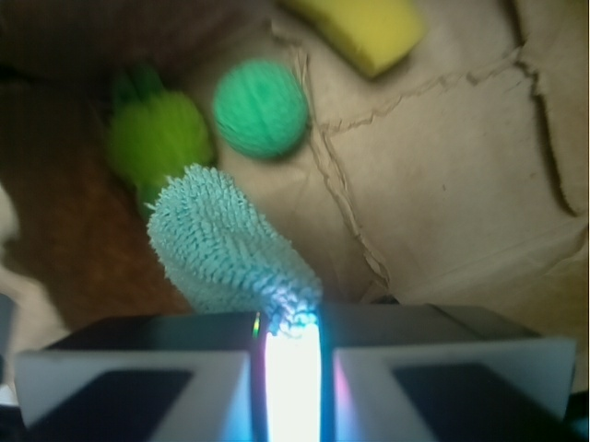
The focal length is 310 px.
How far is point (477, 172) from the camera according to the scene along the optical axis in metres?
0.165

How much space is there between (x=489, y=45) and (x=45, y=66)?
0.218 metres

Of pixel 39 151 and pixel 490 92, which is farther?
pixel 490 92

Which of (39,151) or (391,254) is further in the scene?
(391,254)

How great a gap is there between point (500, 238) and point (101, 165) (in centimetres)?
21.7

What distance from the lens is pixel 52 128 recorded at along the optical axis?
4.90 inches

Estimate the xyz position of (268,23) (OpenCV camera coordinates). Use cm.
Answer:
(-0.6, -10.6, 15.6)

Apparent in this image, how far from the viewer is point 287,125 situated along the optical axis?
0.491ft

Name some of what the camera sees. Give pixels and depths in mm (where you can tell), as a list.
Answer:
- paper liner [442, 184]: 170 mm
- blue cloth [228, 248]

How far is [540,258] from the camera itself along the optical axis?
0.529 ft

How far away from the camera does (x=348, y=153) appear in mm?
172

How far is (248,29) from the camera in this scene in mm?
157

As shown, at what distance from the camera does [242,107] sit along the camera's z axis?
5.69 inches

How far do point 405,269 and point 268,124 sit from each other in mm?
115

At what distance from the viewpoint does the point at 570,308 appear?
5.93 inches

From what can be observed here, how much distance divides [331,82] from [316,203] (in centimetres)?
6.7

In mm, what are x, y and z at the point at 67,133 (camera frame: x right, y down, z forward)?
(-96, -41, 131)

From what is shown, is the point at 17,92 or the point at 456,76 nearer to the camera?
the point at 17,92
